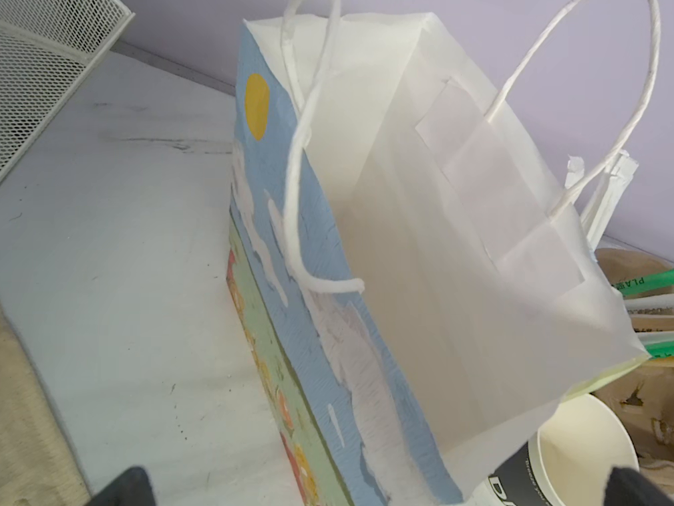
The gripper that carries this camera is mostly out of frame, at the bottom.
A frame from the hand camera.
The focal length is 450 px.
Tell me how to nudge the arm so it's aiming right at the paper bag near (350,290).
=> left: 1.1 centimetres / up: 0.1 centimetres
